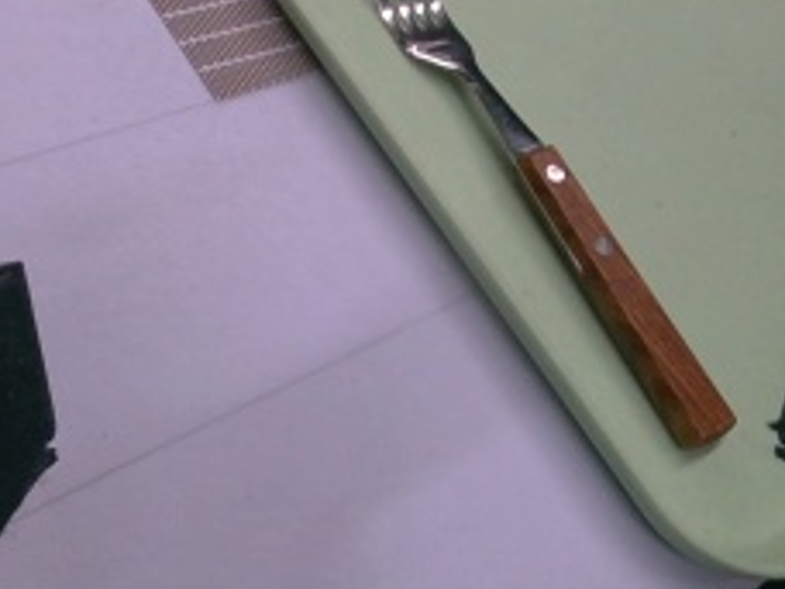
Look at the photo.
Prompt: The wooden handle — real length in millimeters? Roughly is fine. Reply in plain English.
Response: The span of the wooden handle along its longest direction is 98 mm.

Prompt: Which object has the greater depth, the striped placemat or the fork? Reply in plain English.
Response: Between the striped placemat and the fork, the object deeper in the scene is the striped placemat.

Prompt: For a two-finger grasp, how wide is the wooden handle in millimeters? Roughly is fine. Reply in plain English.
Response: The true width of the wooden handle is 16 mm.

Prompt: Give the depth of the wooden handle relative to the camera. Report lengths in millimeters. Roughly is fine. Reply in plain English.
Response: The camera is separated from the wooden handle by 204 mm.

